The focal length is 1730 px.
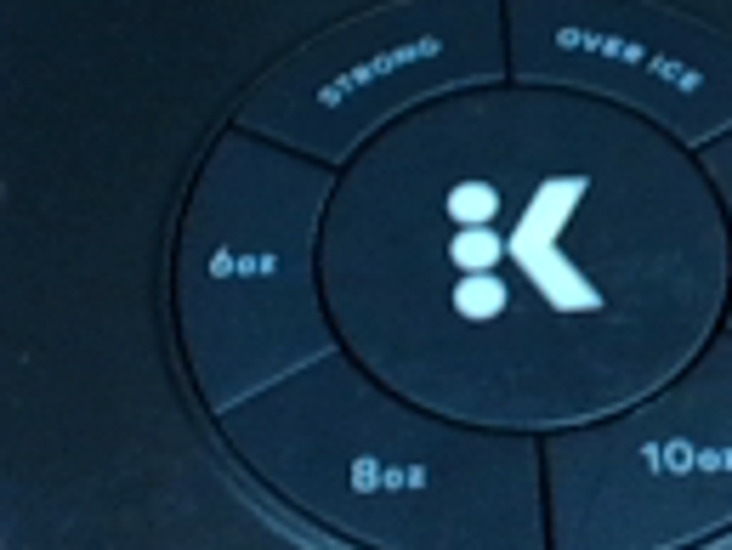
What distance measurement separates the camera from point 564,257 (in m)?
0.169

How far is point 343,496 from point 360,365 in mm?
14

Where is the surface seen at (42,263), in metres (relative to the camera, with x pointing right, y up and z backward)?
(-0.032, 0.001, -0.173)

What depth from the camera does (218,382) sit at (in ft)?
0.538

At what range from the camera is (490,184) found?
6.88 inches

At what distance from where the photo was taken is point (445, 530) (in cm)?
15.5

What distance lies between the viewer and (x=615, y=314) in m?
0.165

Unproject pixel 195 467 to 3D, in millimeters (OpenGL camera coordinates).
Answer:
(-15, -17, -160)

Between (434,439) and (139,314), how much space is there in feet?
0.104

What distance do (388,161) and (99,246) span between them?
30mm

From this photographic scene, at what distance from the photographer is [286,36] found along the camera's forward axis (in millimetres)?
188

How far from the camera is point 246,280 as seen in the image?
0.558 ft

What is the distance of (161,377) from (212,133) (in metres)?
0.029

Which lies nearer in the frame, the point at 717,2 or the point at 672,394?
the point at 672,394

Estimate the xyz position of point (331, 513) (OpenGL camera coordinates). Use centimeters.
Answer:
(-0.3, -2.1, -15.6)

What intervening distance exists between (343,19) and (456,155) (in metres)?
0.023

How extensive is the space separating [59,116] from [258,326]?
0.114 feet

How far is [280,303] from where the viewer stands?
6.63 inches

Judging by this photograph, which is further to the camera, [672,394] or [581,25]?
[581,25]

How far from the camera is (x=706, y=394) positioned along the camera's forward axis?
16.0 centimetres

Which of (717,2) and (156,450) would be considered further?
(717,2)
